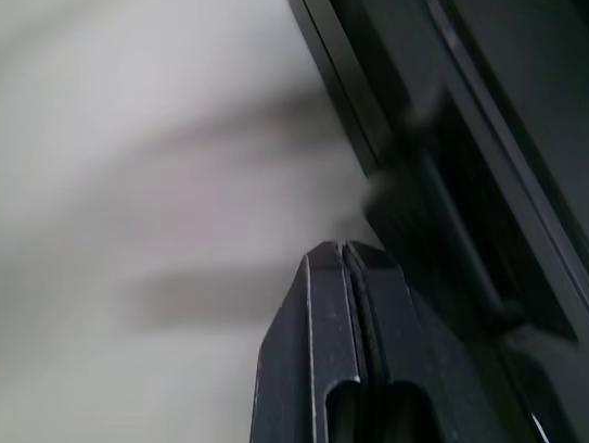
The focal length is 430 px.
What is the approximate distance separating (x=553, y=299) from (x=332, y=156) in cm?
6.6

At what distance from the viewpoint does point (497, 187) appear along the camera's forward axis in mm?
71

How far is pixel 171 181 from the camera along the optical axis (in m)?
0.12

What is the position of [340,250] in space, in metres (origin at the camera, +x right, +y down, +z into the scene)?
(0.009, 0.006, 0.088)

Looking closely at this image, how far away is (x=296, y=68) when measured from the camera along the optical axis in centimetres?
12.5

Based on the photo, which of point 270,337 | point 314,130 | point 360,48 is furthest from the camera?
point 314,130

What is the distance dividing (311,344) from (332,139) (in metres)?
0.07

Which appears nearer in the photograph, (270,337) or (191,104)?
(270,337)

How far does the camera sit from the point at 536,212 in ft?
0.23

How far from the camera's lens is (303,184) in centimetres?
11.7

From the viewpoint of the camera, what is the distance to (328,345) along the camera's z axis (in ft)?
0.21

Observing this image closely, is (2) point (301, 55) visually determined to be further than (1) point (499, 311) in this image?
Yes

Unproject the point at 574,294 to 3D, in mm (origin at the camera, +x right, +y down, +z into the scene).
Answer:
(43, 11, 67)

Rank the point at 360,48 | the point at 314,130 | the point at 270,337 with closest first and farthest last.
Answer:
the point at 270,337
the point at 360,48
the point at 314,130

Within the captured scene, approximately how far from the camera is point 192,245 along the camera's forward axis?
11.2 cm

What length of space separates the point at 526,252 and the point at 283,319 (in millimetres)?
41

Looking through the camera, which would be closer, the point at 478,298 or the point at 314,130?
the point at 478,298

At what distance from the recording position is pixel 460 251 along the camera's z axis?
0.08 m

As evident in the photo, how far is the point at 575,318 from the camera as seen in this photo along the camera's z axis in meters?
0.07

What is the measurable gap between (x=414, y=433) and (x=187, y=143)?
0.09 meters

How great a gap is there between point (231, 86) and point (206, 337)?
7.0 cm

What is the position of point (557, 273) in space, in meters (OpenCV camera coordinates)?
(0.041, 0.008, 0.068)
